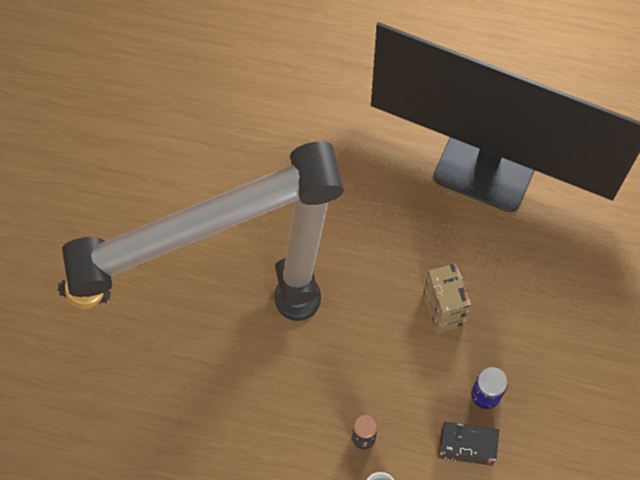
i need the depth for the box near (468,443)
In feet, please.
8.9 ft
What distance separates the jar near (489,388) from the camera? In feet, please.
8.8 ft
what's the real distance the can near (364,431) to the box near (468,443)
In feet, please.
0.8 ft
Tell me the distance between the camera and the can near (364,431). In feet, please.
8.7 ft
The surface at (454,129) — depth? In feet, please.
9.5 ft
